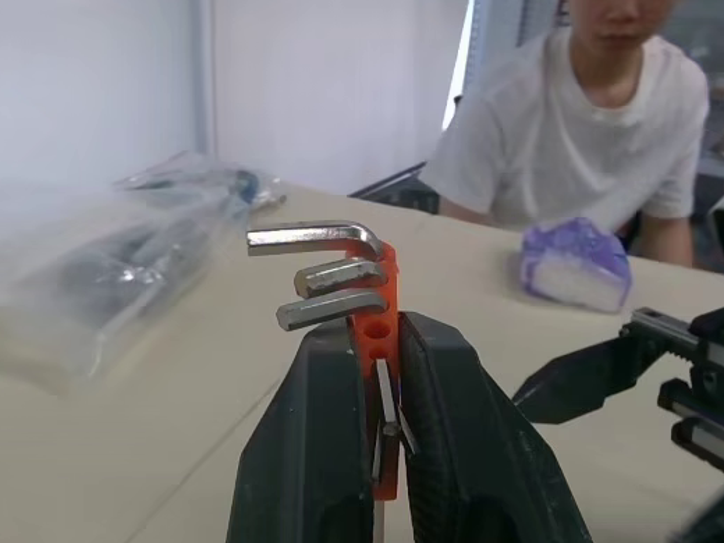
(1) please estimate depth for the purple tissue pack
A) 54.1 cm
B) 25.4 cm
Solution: A
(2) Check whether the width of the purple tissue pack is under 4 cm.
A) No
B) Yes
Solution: A
